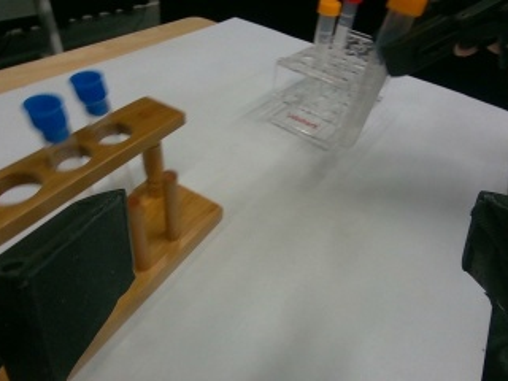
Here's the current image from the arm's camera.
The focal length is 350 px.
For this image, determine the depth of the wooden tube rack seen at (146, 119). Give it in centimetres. 21.7 centimetres
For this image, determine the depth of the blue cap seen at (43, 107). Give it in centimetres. 15.4 centimetres
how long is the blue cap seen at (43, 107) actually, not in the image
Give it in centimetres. 2.2 centimetres
